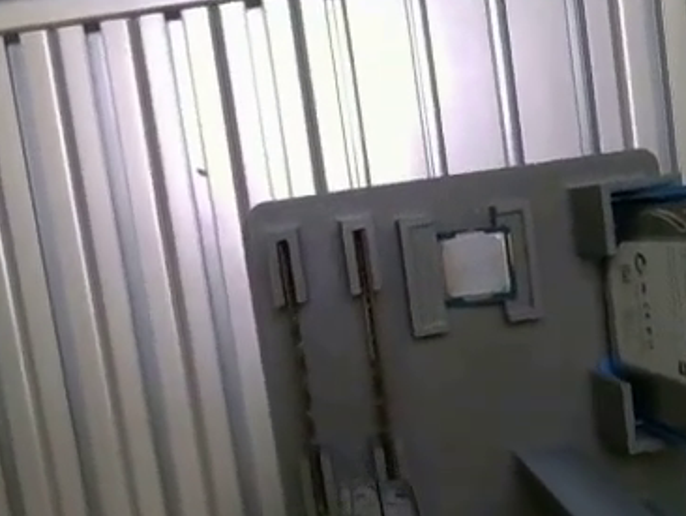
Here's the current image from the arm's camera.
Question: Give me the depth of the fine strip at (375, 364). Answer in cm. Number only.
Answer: 36.4

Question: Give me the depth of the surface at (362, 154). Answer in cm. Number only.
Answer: 37.3

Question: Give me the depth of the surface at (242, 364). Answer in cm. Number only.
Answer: 37.3

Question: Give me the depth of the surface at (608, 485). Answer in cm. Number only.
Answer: 32.1

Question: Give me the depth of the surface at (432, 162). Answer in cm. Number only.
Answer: 37.5

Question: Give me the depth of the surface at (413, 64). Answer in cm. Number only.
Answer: 37.3

